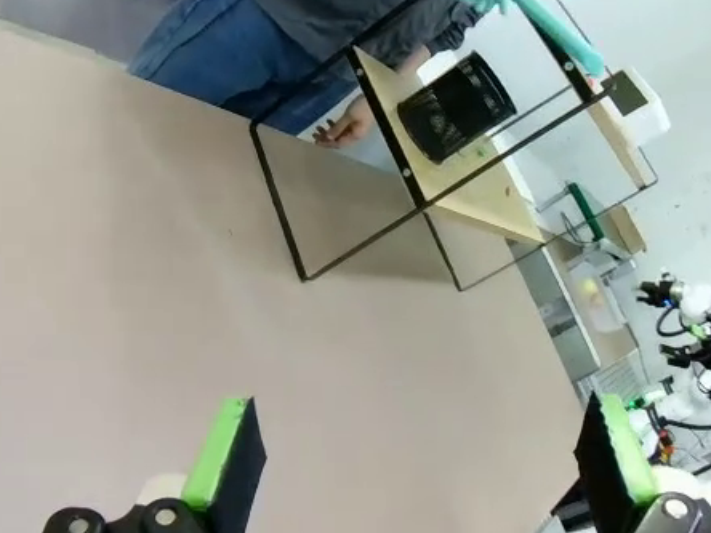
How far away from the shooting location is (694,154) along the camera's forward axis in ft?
10.90

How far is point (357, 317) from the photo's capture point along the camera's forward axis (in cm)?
68.2

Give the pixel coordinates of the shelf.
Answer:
(473,188)

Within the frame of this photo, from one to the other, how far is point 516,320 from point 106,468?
950 millimetres

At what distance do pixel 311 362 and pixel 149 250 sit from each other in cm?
19.7

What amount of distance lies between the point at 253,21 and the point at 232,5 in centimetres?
4.1

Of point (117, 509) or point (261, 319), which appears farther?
point (261, 319)

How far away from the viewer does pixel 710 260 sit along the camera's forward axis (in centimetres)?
317.2

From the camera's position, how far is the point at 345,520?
0.49 m

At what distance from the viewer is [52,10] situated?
1427 millimetres

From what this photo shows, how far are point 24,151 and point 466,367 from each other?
2.169 feet

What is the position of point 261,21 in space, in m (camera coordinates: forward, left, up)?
(0.809, 0.145, 0.366)

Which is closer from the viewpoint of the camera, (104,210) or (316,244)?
(104,210)

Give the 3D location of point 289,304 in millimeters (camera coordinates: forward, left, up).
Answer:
(593, 69, -40)

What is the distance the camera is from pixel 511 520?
706 mm

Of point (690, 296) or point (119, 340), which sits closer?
point (119, 340)

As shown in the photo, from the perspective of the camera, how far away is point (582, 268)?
2097mm

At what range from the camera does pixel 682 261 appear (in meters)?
3.26
